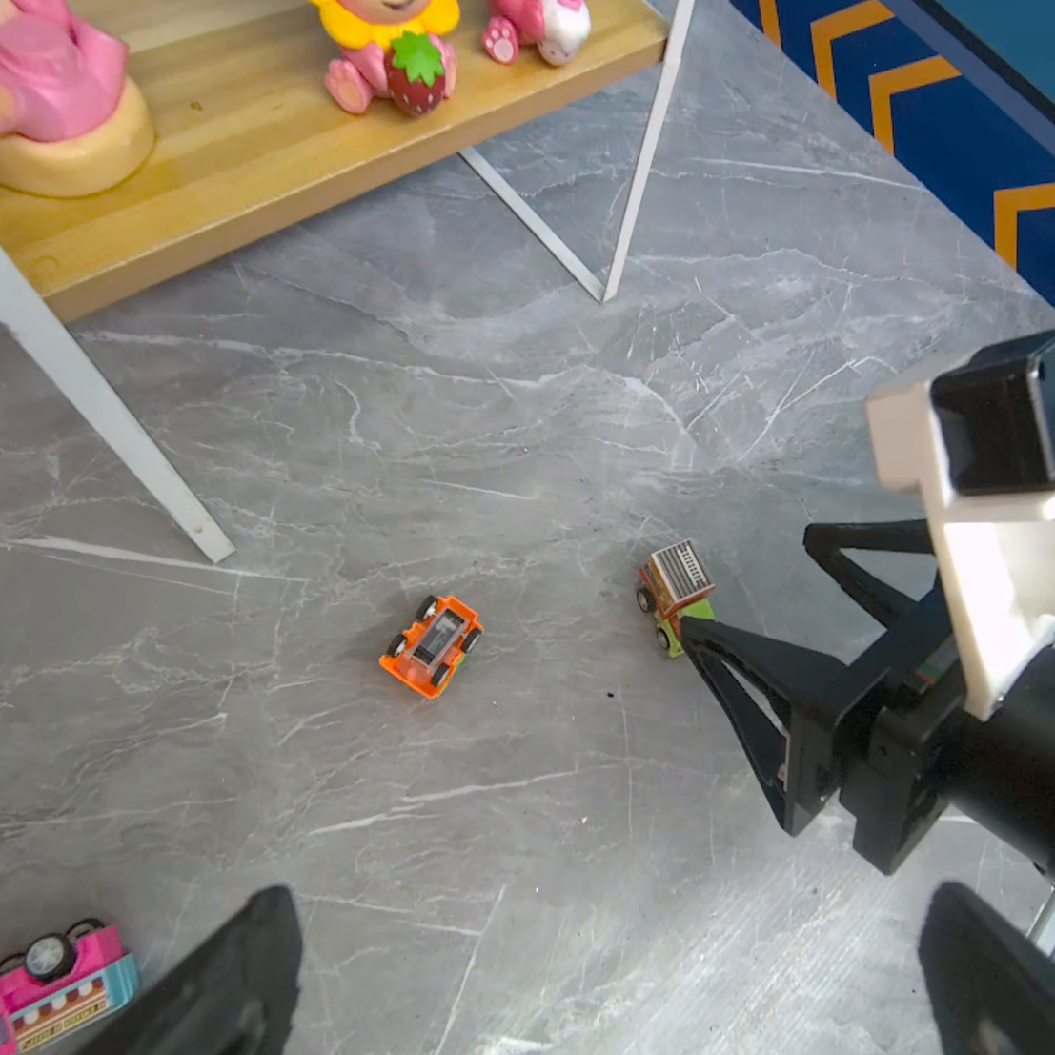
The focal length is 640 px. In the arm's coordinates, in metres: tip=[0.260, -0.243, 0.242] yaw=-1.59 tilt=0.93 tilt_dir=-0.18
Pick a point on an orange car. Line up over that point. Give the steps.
Orange car: at (426, 652)
Where the gripper would land: (504, 898)
Error right in the picture ≈ -0.045 m
Error up in the picture ≈ 0.098 m
Picture right, in the arm's axes = (cos(yaw), sin(yaw)) = (cos(-1.59), sin(-1.59)) = (-0.019, -1.000)
Picture up, in the arm's axes = (-sin(yaw), cos(yaw)) = (1.000, -0.019)
Move = error right · picture right + error up · picture up = -0.045 · (-0.019, -1.000) + 0.098 · (1.000, -0.019) = (0.099, 0.043) m
Goal = tip + move = (0.260, -0.243) + (0.099, 0.043) = (0.359, -0.200) m
Distance to move = √(0.099² + 0.043²) = 0.108 m
Lined up before the move (within 0.02 m)? 0.108 ≥ 0.02, so no
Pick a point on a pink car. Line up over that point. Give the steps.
Pink car: at (64, 982)
Where the gripper would land: (504, 898)
Error right in the picture ≈ -0.159 m
Error up in the picture ≈ -0.024 m
Picture right, in the arm's axes = (cos(yaw), sin(yaw)) = (cos(-1.59), sin(-1.59)) = (-0.019, -1.000)
Picture up, in the arm's axes = (-sin(yaw), cos(yaw)) = (1.000, -0.019)
Move = error right · picture right + error up · picture up = -0.159 · (-0.019, -1.000) + (-0.024) · (1.000, -0.019) = (-0.021, 0.159) m
Goal = tip + move = (0.260, -0.243) + (-0.021, 0.159) = (0.239, -0.084) m
Distance to move = √((-0.021)² + 0.159²) = 0.160 m
Lined up before the move (within 0.02 m)? 0.160 ≥ 0.02, so no
